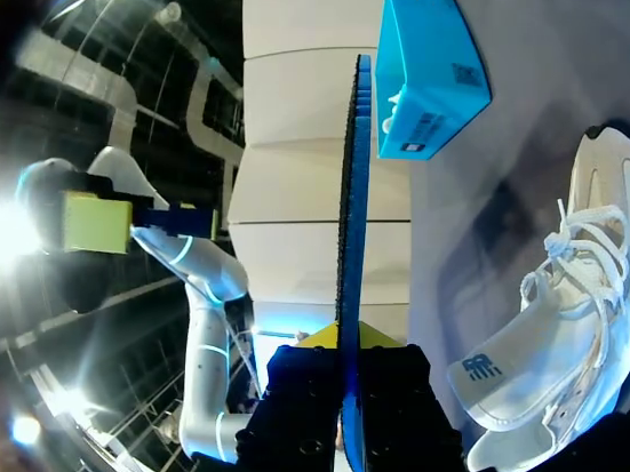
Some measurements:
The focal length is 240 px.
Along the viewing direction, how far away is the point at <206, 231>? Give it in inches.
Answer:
6.7 in.
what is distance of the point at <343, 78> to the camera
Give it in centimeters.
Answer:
158.9 cm.
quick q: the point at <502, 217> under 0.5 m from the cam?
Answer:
Yes.
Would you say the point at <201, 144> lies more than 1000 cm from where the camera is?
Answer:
No.
